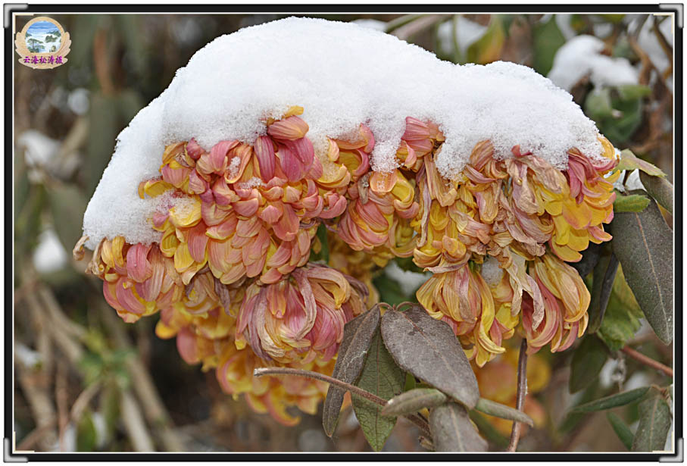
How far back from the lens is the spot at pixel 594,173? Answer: The camera is 36.3 cm from the spot at pixel 594,173.
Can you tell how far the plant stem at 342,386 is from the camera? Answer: Its depth is about 36.4 cm.
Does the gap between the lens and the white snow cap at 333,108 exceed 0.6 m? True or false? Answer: False
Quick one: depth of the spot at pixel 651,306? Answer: I'd say 39.9 cm.
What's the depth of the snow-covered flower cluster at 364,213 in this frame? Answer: I'd estimate 37.9 cm.
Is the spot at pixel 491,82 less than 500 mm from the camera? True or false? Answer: True
